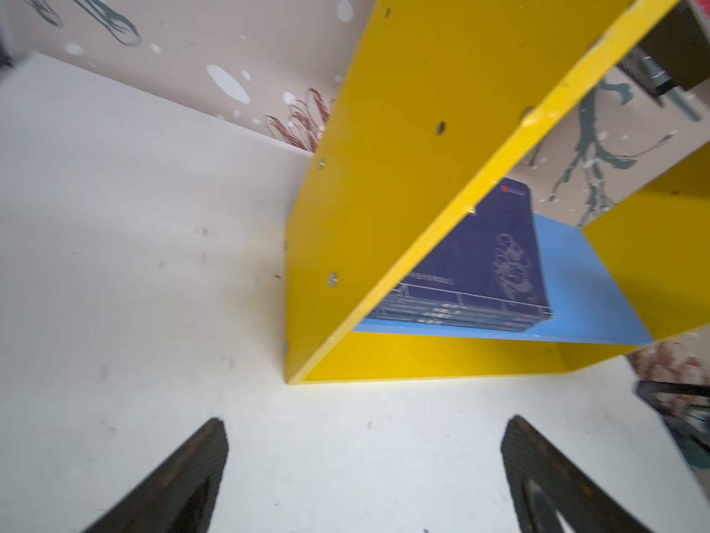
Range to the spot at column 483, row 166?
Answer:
11 cm
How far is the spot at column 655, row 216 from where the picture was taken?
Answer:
44 cm
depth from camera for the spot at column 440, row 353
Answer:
41 cm
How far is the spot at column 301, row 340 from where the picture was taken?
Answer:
29 cm
